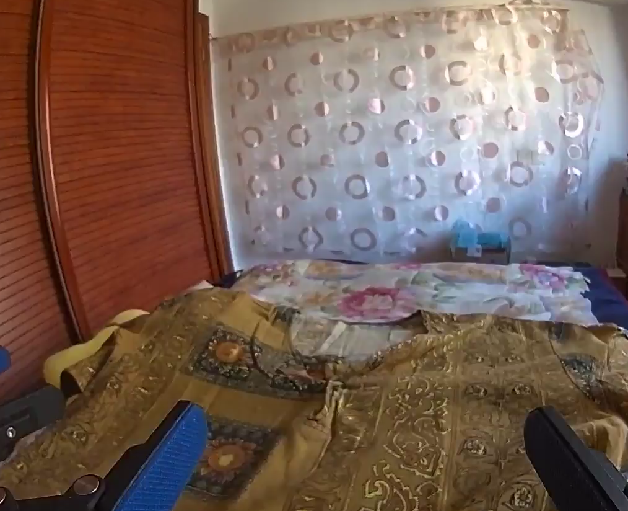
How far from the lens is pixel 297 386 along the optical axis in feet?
1.187

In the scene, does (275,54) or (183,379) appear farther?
(275,54)

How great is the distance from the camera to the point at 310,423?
11.90 inches

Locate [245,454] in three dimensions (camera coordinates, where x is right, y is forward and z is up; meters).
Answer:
(-0.062, 0.287, -0.164)

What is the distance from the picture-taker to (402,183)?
6.905 ft

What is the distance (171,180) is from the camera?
4.168 ft

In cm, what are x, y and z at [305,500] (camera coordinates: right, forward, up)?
(-1.1, 22.2, -16.5)

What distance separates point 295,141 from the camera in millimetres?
2225

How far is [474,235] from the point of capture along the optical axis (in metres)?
1.957

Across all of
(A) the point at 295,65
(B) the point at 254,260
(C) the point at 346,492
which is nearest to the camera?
(C) the point at 346,492

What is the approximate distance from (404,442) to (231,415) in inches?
6.55

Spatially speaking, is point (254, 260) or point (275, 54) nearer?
point (275, 54)

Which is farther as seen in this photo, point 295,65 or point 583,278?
point 295,65

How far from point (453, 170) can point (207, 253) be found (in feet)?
4.514

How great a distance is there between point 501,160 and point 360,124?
0.817 m

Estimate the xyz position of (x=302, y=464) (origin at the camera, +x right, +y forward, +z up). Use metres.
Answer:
(-0.013, 0.266, -0.161)

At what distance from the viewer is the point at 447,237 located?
2.096 metres

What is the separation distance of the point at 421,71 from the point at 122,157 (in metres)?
1.610

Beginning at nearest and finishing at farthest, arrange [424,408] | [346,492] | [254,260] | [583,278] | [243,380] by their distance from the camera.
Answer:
1. [346,492]
2. [424,408]
3. [243,380]
4. [583,278]
5. [254,260]

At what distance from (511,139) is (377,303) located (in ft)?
4.303

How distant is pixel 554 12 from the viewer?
59.28 inches

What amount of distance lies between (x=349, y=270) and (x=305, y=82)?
1243 mm

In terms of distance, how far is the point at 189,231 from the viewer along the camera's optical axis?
137.1cm
